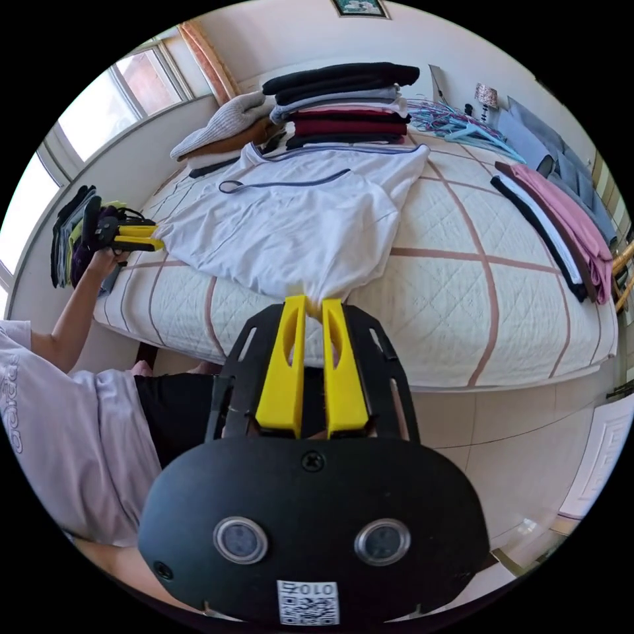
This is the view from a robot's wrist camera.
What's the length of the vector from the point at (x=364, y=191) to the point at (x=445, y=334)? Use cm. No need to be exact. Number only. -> 22
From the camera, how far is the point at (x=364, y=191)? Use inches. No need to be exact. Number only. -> 9
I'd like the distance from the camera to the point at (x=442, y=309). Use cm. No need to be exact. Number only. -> 18
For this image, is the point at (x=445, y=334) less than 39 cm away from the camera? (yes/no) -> yes
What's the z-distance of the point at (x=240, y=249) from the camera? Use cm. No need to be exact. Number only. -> 23
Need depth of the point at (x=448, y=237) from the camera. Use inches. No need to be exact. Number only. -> 8
